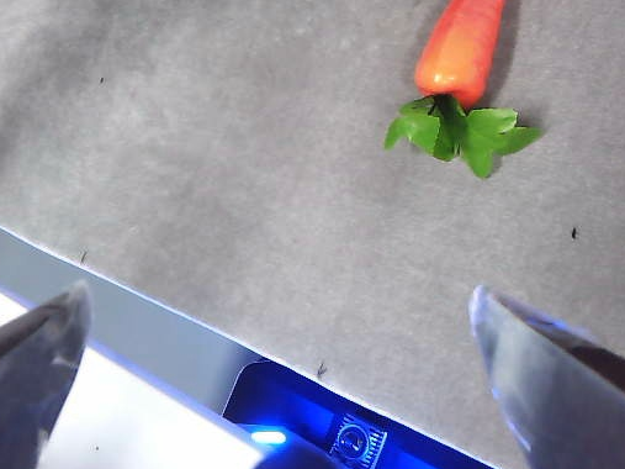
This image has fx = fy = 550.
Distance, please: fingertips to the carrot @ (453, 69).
9.0 inches
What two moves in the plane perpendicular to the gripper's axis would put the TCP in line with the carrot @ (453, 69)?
right: 3.8 inches; up: 0.9 inches
